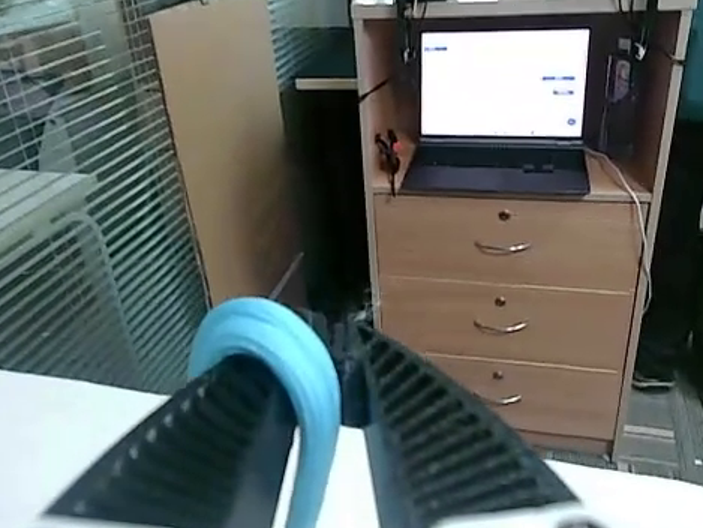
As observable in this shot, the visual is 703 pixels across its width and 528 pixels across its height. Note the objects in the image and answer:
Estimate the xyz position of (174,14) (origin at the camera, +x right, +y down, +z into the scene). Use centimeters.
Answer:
(-32.6, -46.0, 123.8)

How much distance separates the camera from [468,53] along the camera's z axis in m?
1.410

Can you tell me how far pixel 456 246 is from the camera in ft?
4.727

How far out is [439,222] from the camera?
1421 mm

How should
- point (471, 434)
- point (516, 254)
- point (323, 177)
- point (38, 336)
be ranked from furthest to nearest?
point (323, 177) > point (516, 254) > point (38, 336) > point (471, 434)

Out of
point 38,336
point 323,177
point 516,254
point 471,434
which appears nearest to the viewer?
point 471,434

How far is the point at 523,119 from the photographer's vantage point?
4.795ft

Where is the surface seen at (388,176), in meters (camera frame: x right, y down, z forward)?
(0.081, -0.190, 1.449)

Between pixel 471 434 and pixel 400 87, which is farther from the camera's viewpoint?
pixel 400 87

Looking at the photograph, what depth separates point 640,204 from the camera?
1303 mm

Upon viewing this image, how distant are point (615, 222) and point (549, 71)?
34.5 cm

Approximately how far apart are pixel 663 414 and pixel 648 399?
0.062 meters

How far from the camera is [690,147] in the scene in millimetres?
1479

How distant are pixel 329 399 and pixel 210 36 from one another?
1.358m

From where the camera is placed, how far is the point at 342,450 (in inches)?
23.17

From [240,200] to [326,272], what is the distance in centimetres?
60.8

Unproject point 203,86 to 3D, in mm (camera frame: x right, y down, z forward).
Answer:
(-298, -357, 1351)

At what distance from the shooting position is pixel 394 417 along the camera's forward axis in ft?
0.352

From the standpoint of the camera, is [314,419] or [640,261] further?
[640,261]

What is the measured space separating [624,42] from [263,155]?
2.732 ft

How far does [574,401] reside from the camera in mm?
1592

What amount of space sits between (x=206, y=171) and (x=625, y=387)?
3.414 ft

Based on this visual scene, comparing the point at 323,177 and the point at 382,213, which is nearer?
the point at 382,213
